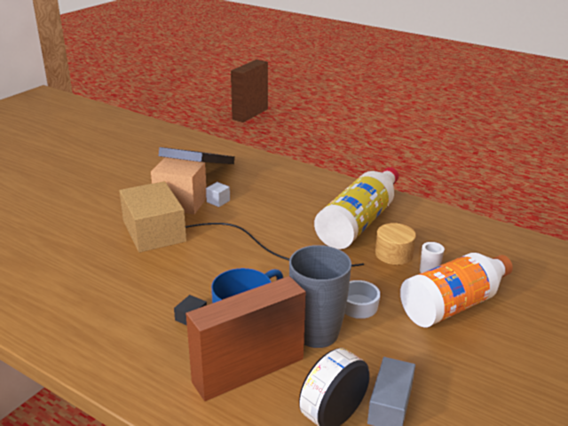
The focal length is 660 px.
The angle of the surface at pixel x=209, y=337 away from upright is 0°.
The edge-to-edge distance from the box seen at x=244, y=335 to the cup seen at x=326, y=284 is 0.5 centimeters.
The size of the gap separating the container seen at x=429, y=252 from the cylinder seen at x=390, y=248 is 2.0 centimeters.
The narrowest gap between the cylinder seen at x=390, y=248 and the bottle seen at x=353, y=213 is 2.5 centimeters.
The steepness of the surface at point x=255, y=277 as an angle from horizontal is 90°.
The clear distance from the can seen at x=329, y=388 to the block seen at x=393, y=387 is 0.7 centimeters.
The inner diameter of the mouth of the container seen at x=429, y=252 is 2.3 centimeters.
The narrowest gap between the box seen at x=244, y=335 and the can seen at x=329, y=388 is 6.9 centimeters.
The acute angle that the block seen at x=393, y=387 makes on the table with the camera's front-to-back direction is 18°.
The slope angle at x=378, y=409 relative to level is 90°.
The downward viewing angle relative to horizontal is 31°.
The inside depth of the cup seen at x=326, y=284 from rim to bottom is 10.9 centimeters.
